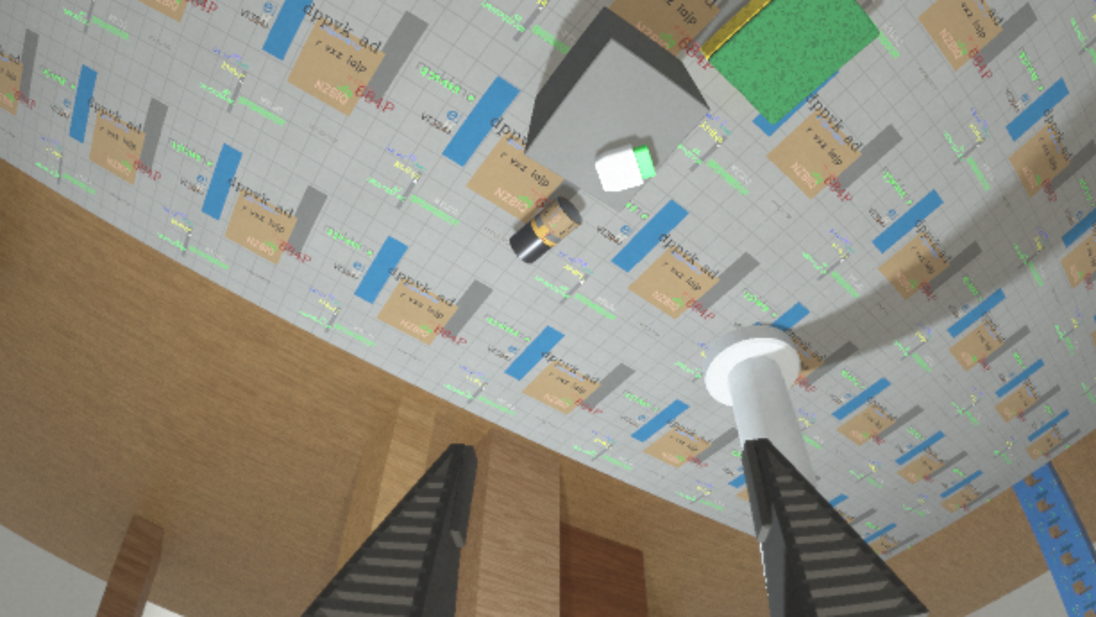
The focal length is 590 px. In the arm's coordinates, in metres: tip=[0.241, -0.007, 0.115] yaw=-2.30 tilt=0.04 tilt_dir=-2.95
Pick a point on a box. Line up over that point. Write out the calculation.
Box: pixel (612, 106)
Where the gripper would land: (592, 135)
Offset right in the picture ≈ 0.011 m
Offset up in the picture ≈ 0.015 m
Picture right, in the arm's axes = (cos(yaw), sin(yaw)) = (cos(-2.30), sin(-2.30)) = (-0.666, -0.746)
Picture up, in the arm's axes = (-sin(yaw), cos(yaw)) = (0.746, -0.666)
Move = offset right × picture right + offset up × picture up = 0.011 × (-0.666, -0.746) + 0.015 × (0.746, -0.666) = (0.004, -0.018) m
New position = tip + move = (0.241, -0.007) + (0.004, -0.018) = (0.245, -0.025) m
Distance to move = √(0.004² + (-0.018)²) = 0.018 m
Already lined up (within 0.02 m)? 0.018 < 0.02, so yes
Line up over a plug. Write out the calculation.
Plug: pixel (624, 167)
Where the gripper would land: (592, 135)
Offset right in the picture ≈ 0.016 m
Offset up in the picture ≈ -0.014 m
Picture right, in the arm's axes = (cos(yaw), sin(yaw)) = (cos(-2.30), sin(-2.30)) = (-0.666, -0.746)
Picture up, in the arm's axes = (-sin(yaw), cos(yaw)) = (0.746, -0.666)
Move = offset right × picture right + offset up × picture up = 0.016 × (-0.666, -0.746) + (-0.014) × (0.746, -0.666) = (-0.021, -0.003) m
New position = tip + move = (0.241, -0.007) + (-0.021, -0.003) = (0.220, -0.010) m
Distance to move = √((-0.021)² + (-0.003)²) = 0.021 m
Already lined up (within 0.02 m)? 0.021 ≥ 0.02, so no
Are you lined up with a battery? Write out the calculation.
Battery: pixel (546, 229)
Where the gripper would land: (592, 135)
Offset right in the picture ≈ -0.033 m
Offset up in the picture ≈ -0.101 m
Picture right, in the arm's axes = (cos(yaw), sin(yaw)) = (cos(-2.30), sin(-2.30)) = (-0.666, -0.746)
Picture up, in the arm's axes = (-sin(yaw), cos(yaw)) = (0.746, -0.666)
Move = offset right × picture right + offset up × picture up = -0.033 × (-0.666, -0.746) + (-0.101) × (0.746, -0.666) = (-0.053, 0.092) m
New position = tip + move = (0.241, -0.007) + (-0.053, 0.092) = (0.188, 0.085) m
Distance to move = √((-0.053)² + 0.092²) = 0.106 m
Lined up (within 0.02 m)? 0.106 ≥ 0.02, so no
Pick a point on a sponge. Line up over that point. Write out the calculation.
Sponge: pixel (791, 38)
Where the gripper would land: (592, 135)
Offset right in the picture ≈ 0.122 m
Offset up in the picture ≈ 0.041 m
Picture right, in the arm's axes = (cos(yaw), sin(yaw)) = (cos(-2.30), sin(-2.30)) = (-0.666, -0.746)
Picture up, in the arm's axes = (-sin(yaw), cos(yaw)) = (0.746, -0.666)
Move = offset right × picture right + offset up × picture up = 0.122 × (-0.666, -0.746) + 0.041 × (0.746, -0.666) = (-0.051, -0.118) m
New position = tip + move = (0.241, -0.007) + (-0.051, -0.118) = (0.190, -0.125) m
Distance to move = √((-0.051)² + (-0.118)²) = 0.129 m
Already lined up (within 0.02 m)? 0.129 ≥ 0.02, so no
